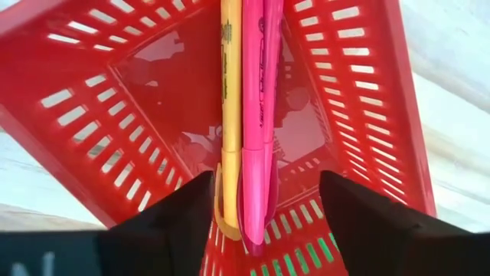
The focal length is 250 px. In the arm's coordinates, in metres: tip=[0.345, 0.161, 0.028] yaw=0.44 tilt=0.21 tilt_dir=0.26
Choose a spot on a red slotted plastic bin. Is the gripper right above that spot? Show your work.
Red slotted plastic bin: at (138, 130)
Spot straight below the gripper: (259, 163)
Offset right in the image ≈ -0.058 m
Offset up in the image ≈ 0.018 m
Image right, in the arm's axes = (cos(yaw), sin(yaw)) = (cos(0.44), sin(0.44)) = (0.905, 0.426)
Image up, in the arm's axes = (-sin(yaw), cos(yaw)) = (-0.426, 0.905)
Move = offset right × image right + offset up × image up = -0.058 × (0.905, 0.426) + 0.018 × (-0.426, 0.905) = (-0.060, -0.008) m
Target = tip + move = (0.345, 0.161) + (-0.060, -0.008) = (0.285, 0.153) m
Length of the move = √((-0.060)² + (-0.008)²) = 0.061 m
Lined up (within 0.02 m)? 0.061 ≥ 0.02, so no
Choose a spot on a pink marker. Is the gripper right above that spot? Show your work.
Pink marker: at (256, 115)
Spot straight below the gripper: (259, 163)
Offset right in the image ≈ -0.001 m
Offset up in the image ≈ 0.025 m
Image right, in the arm's axes = (cos(yaw), sin(yaw)) = (cos(0.44), sin(0.44)) = (0.905, 0.426)
Image up, in the arm's axes = (-sin(yaw), cos(yaw)) = (-0.426, 0.905)
Move = offset right × image right + offset up × image up = -0.001 × (0.905, 0.426) + 0.025 × (-0.426, 0.905) = (-0.012, 0.022) m
Target = tip + move = (0.345, 0.161) + (-0.012, 0.022) = (0.333, 0.183) m
Length of the move = √((-0.012)² + 0.022²) = 0.025 m
Lined up (within 0.02 m)? 0.025 ≥ 0.02, so no
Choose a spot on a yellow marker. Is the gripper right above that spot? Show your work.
Yellow marker: at (230, 100)
Spot straight below the gripper: (259, 163)
Offset right in the image ≈ -0.012 m
Offset up in the image ≈ 0.032 m
Image right, in the arm's axes = (cos(yaw), sin(yaw)) = (cos(0.44), sin(0.44)) = (0.905, 0.426)
Image up, in the arm's axes = (-sin(yaw), cos(yaw)) = (-0.426, 0.905)
Move = offset right × image right + offset up × image up = -0.012 × (0.905, 0.426) + 0.032 × (-0.426, 0.905) = (-0.024, 0.024) m
Target = tip + move = (0.345, 0.161) + (-0.024, 0.024) = (0.321, 0.185) m
Length of the move = √((-0.024)² + 0.024²) = 0.034 m
Lined up (within 0.02 m)? 0.034 ≥ 0.02, so no
